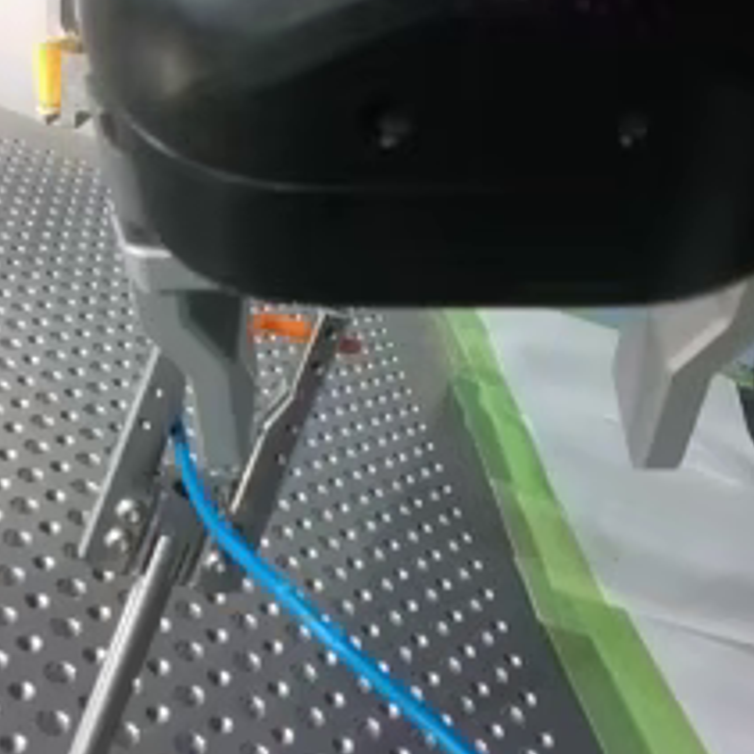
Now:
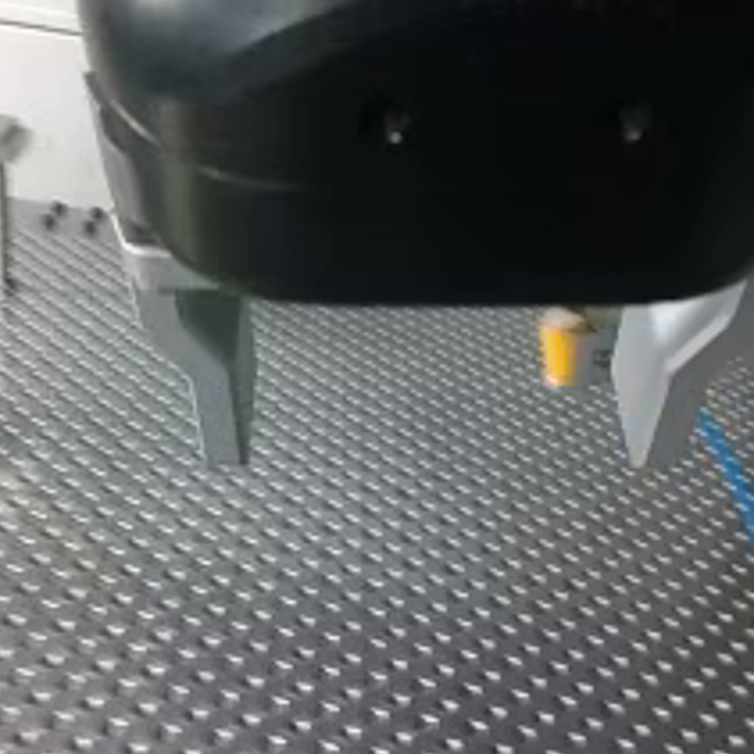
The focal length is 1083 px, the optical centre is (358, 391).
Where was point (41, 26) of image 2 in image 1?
out of view
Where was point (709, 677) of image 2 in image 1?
hidden
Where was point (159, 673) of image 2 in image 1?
out of view
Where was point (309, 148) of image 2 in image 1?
on the gripper
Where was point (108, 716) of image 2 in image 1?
out of view
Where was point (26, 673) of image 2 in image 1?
out of view
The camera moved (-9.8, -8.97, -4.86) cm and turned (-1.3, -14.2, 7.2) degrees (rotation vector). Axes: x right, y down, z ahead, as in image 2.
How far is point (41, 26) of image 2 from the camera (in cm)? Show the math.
Match in image 1: out of view, so can't triangulate
Depth by eye ≈ 124.3 cm
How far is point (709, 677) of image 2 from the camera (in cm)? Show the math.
Match in image 1: hidden, so can't triangulate
Depth by eye ≈ 48.4 cm
